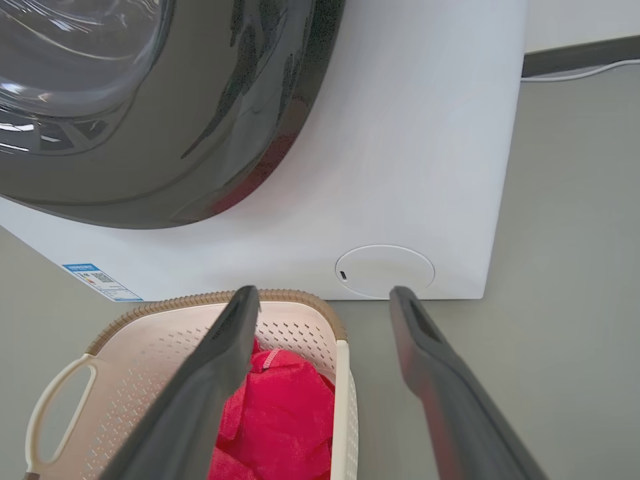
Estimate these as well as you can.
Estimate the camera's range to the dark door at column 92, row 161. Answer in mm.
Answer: around 252 millimeters
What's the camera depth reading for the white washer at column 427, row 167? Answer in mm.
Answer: around 239 millimeters
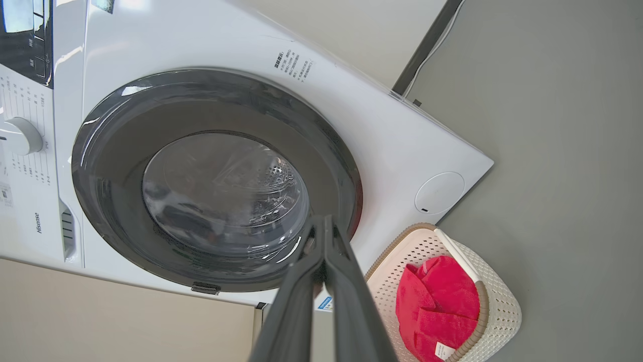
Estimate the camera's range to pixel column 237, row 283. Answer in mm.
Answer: around 572 millimeters
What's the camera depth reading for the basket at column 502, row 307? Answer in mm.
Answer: around 351 millimeters
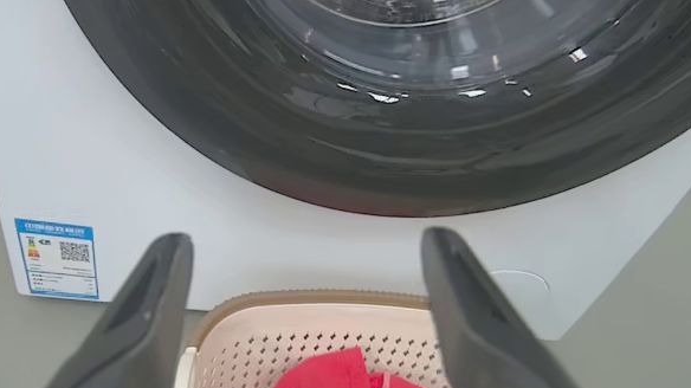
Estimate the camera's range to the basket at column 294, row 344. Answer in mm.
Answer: around 530 millimeters
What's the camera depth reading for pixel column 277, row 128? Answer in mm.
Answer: around 417 millimeters
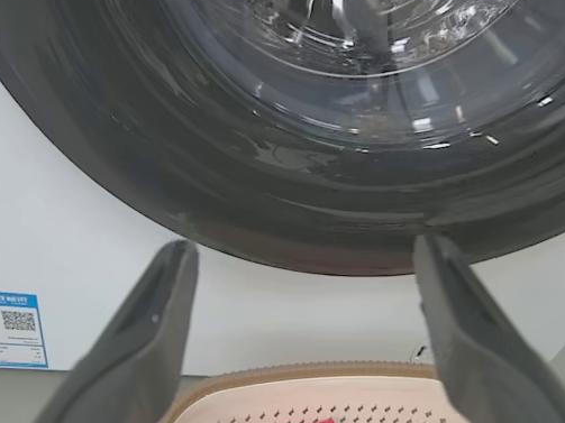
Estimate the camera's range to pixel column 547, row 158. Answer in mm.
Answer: around 361 millimeters
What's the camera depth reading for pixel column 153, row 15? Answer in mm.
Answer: around 323 millimeters
